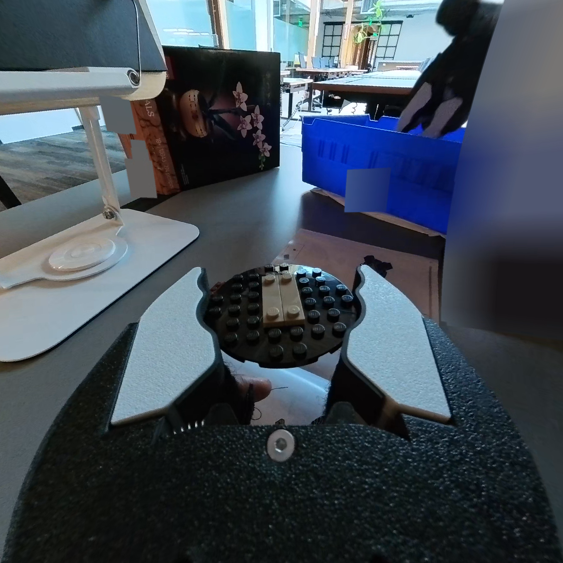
In the real scene, point [368, 241] and point [68, 277] are separated by 14 inches, point to point.
The difference in camera distance, point [181, 64] minus point [361, 529], is 12 inches.
A string stretched from point [50, 468] to point [243, 16] would measure 272 inches.
The depth at point [50, 468] is 2 inches.
The depth at point [368, 241] is 12 inches.
Measured from the camera, the closer of point [58, 485] and point [243, 16] is point [58, 485].
From where the picture was taken, point [68, 277] is about 9 inches away.
